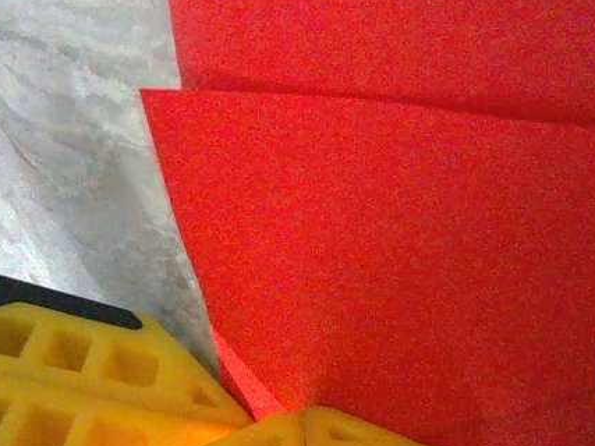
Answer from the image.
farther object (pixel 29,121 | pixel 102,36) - Pixel 29,121.
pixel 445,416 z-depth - 7.1cm.
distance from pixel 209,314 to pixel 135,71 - 5.0cm.
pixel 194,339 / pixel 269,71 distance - 6.7cm.
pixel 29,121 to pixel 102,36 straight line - 6.6cm.
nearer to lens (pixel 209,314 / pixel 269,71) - Pixel 269,71.
